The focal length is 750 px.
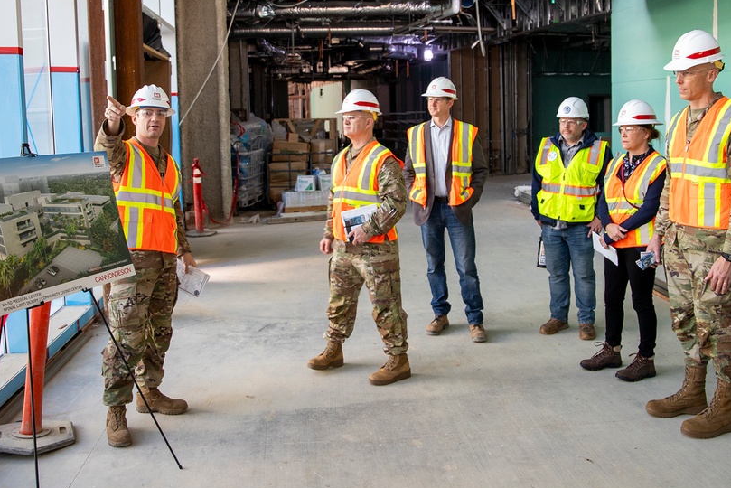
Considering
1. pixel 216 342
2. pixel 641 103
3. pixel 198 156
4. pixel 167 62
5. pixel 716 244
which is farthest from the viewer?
pixel 198 156

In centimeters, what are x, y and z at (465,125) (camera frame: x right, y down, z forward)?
(77, -91, 574)

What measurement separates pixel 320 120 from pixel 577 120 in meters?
11.4

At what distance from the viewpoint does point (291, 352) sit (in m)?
5.50

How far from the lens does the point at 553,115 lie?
819 inches

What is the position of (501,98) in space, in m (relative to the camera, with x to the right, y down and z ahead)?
(3.58, -3.86, 19.84)

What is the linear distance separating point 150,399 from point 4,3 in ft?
9.21

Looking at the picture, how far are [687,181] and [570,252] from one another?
172 centimetres

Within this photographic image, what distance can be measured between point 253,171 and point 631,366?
9994mm

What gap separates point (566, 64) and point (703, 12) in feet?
42.6

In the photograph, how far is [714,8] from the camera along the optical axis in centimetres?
775

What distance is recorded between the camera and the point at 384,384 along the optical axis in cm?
482

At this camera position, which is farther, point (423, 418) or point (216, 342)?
point (216, 342)

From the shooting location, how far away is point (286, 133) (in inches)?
622

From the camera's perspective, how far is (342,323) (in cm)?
496

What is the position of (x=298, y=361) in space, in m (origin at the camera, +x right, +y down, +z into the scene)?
(-0.48, 0.84, 5.29)

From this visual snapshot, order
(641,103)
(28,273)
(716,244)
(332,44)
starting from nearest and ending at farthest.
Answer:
(28,273), (716,244), (641,103), (332,44)

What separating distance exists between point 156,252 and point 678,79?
2911 millimetres

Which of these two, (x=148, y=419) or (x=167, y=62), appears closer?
(x=148, y=419)

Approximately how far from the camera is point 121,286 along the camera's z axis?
3869mm

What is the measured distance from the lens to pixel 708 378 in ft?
15.9

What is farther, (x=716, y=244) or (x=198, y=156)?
(x=198, y=156)

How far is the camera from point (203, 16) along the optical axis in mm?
12337
